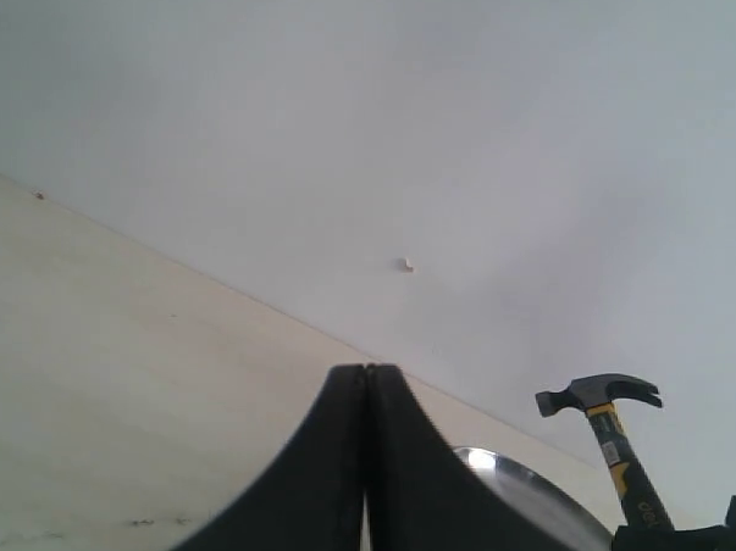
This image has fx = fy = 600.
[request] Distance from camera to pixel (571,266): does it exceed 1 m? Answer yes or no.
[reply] no
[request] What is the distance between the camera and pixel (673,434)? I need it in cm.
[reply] about 77.4 cm
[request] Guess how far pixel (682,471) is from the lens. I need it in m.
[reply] about 0.798 m
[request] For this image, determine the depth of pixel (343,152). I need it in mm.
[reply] about 631 mm
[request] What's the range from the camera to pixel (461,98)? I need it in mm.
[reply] about 604 mm
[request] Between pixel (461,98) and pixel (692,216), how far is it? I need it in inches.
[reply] about 11.1 in
